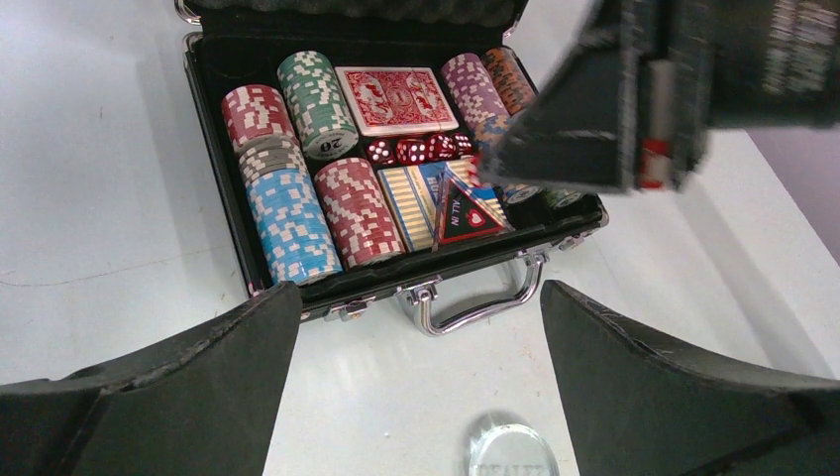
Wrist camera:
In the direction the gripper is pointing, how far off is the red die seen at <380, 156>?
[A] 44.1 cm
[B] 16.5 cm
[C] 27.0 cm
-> B
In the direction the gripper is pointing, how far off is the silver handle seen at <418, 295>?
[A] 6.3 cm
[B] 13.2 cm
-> A
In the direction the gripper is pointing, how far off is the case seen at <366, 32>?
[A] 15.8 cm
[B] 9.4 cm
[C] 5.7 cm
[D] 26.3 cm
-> D
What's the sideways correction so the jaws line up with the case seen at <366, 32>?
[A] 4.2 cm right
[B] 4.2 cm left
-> B
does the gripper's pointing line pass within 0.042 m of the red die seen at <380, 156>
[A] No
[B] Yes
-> A
